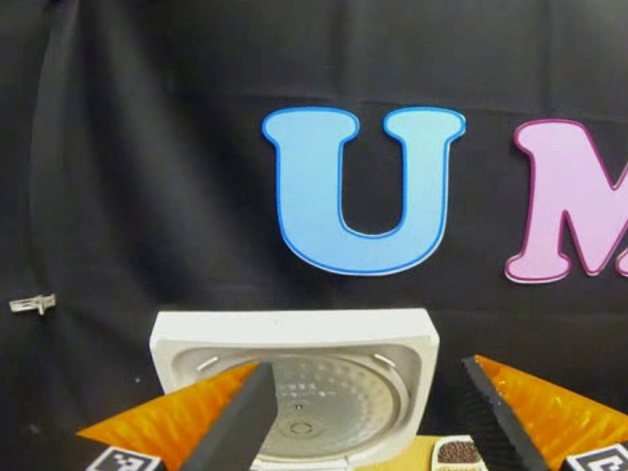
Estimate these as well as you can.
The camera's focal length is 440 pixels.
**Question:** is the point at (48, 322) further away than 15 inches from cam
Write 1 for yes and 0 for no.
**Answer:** 1

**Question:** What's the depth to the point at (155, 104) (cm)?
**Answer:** About 71.2 centimetres.

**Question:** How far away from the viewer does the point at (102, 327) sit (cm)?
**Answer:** Maybe 82.1 centimetres.

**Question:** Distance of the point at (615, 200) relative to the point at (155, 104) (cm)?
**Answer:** Roughly 83.4 centimetres.

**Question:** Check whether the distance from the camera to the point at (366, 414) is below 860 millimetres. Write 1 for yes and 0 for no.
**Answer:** 1

